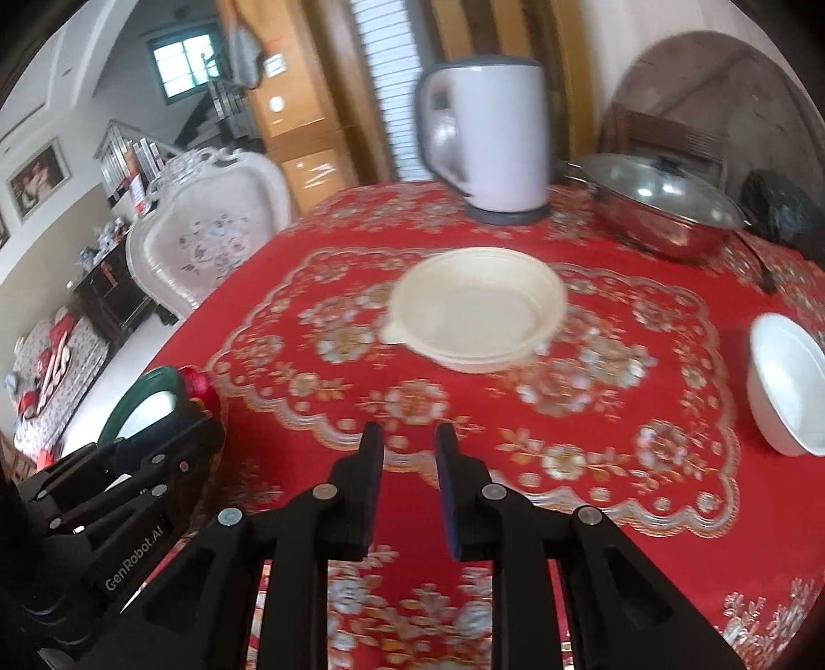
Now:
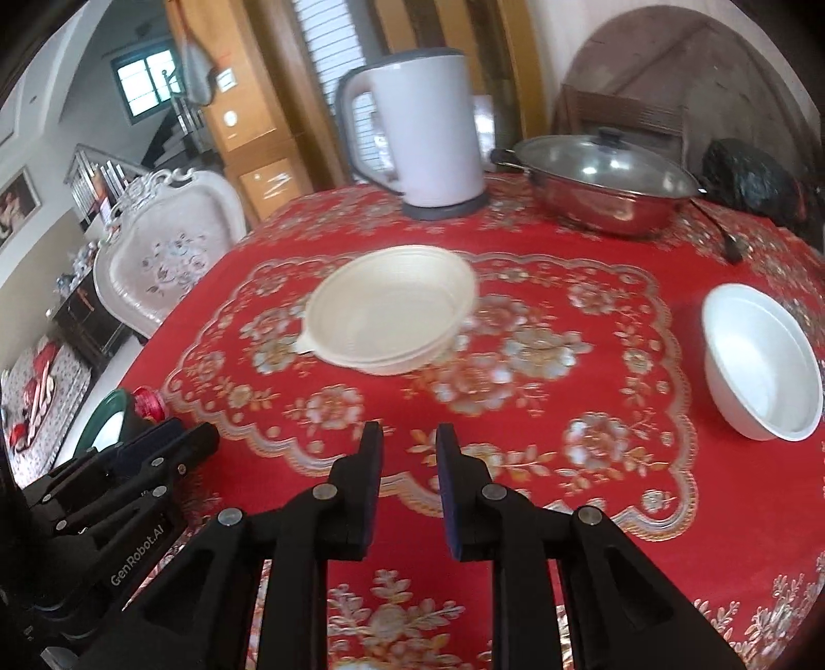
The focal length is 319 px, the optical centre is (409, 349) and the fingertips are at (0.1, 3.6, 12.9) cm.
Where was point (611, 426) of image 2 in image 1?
[674, 434]
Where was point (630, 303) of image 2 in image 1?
[685, 323]
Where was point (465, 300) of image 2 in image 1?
[553, 307]
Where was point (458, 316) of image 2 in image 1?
[547, 322]
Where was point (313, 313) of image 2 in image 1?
[400, 304]
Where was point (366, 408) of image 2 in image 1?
[452, 405]
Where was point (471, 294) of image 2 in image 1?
[559, 302]
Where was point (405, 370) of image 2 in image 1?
[491, 369]
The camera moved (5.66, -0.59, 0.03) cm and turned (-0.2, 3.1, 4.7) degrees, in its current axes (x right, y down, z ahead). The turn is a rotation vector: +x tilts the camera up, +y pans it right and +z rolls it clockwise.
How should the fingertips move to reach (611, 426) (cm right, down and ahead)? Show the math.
Same point in image 1: (674, 434)
Lens distortion: too large to triangulate
Estimated depth ≈ 18.5 cm
Right of the camera ≈ 14.1 cm
Down from the camera ≈ 5.4 cm
Offset = (right, down, depth) - fingertips = (14.1, 5.4, 18.5) - (0.1, 3.6, 12.9) = (14.0, 1.8, 5.6) cm
Would the fingertips close on that exact spot? no
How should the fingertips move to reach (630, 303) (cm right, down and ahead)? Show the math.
Same point in image 1: (685, 323)
Lens distortion: too large to triangulate
Estimated depth ≈ 25.0 cm
Right of the camera ≈ 21.3 cm
Down from the camera ≈ -4.5 cm
Offset = (right, down, depth) - fingertips = (21.3, -4.5, 25.0) - (0.1, 3.6, 12.9) = (21.2, -8.1, 12.1) cm
Would the fingertips close on that exact spot? no
